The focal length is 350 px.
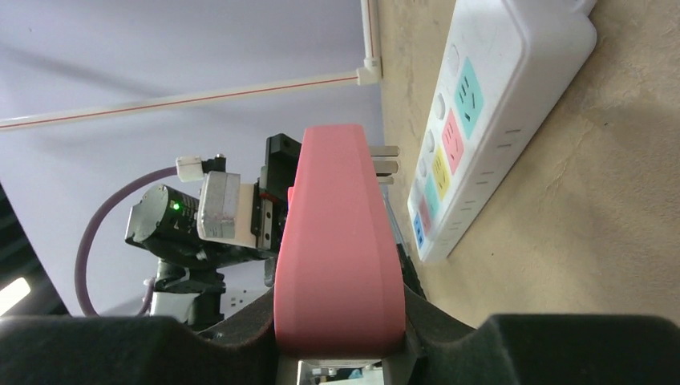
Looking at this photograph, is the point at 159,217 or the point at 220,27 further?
the point at 220,27

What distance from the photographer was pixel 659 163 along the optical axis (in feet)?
0.38

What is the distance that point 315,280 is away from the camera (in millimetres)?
86

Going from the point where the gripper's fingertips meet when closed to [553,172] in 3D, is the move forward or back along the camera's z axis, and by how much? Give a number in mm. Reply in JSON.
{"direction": "forward", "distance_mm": 25}

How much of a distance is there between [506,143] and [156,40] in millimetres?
767

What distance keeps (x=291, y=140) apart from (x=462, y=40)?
7.34 inches

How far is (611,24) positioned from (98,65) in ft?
2.92

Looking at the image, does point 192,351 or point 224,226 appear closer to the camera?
point 192,351

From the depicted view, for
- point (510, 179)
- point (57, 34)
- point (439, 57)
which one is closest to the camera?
point (510, 179)

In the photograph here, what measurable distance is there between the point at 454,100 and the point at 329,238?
15.8cm

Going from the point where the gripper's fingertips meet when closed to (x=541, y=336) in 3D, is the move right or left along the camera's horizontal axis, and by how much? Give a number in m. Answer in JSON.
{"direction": "right", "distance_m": 0.026}

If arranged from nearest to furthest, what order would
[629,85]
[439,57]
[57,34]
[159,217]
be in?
[629,85] → [159,217] → [439,57] → [57,34]

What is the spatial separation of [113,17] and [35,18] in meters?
0.15

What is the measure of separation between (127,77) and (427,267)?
0.73 metres

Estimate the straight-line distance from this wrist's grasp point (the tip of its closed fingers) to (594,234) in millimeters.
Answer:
110

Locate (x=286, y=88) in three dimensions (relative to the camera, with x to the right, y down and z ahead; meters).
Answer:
(-0.116, -0.211, 0.676)

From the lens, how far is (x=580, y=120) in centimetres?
14.9

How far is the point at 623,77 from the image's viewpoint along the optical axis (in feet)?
0.41

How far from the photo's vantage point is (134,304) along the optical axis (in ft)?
3.13

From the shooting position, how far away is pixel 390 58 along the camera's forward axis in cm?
59.4

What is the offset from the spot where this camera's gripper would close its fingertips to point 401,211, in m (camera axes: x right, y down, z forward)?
(0.112, 0.002, 0.548)

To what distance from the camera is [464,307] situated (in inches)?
3.24

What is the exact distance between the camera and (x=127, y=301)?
3.113 feet

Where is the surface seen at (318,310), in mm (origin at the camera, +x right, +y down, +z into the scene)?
(-7, 27, 83)

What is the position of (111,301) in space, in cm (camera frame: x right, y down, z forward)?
(-64.5, 28.8, 94.7)

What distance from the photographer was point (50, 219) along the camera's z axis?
0.85m

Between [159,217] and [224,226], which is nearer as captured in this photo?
[224,226]
